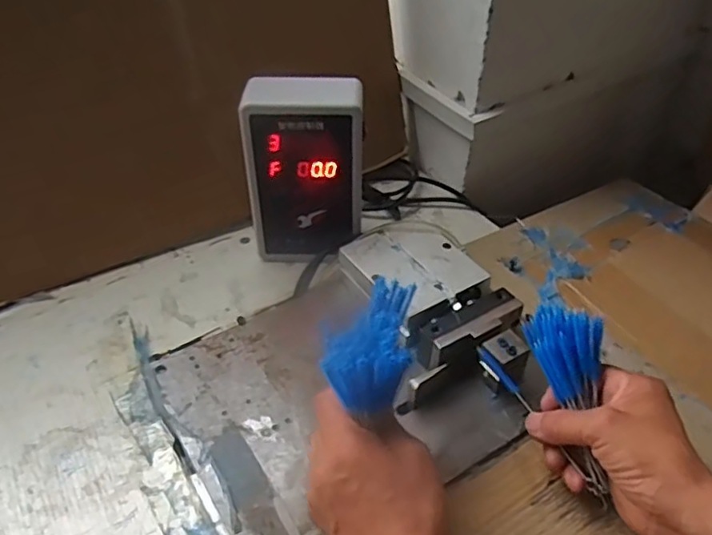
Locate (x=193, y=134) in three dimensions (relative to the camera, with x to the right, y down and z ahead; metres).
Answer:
(-0.171, -0.140, 0.640)

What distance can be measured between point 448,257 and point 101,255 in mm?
361

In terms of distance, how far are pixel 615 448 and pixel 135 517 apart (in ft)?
1.087

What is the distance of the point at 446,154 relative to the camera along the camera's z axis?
0.740m

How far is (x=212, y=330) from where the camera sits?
0.575 meters

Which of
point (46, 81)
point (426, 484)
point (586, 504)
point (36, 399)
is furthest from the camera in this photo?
point (46, 81)

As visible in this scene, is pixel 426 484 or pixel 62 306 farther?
pixel 62 306

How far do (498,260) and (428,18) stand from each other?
0.281m

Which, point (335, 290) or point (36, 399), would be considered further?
point (335, 290)

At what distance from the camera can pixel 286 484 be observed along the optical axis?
1.452 feet

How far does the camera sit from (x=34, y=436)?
486 millimetres

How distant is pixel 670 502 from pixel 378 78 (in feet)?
1.810

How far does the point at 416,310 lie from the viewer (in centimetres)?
52.9

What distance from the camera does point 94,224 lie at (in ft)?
2.078

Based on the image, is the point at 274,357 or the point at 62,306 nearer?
the point at 274,357

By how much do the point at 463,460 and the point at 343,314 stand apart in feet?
0.576

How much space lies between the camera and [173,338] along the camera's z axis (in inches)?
22.19

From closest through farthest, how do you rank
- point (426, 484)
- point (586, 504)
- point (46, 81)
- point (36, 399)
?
point (426, 484), point (586, 504), point (36, 399), point (46, 81)

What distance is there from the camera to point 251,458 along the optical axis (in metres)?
0.458

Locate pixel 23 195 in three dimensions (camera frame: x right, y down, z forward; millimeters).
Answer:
(-327, -71, 599)

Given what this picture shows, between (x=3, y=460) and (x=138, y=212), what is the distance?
27.6 cm

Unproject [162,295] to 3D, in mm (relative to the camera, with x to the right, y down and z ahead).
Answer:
(-195, 28, 613)

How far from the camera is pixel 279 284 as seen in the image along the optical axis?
0.621 m
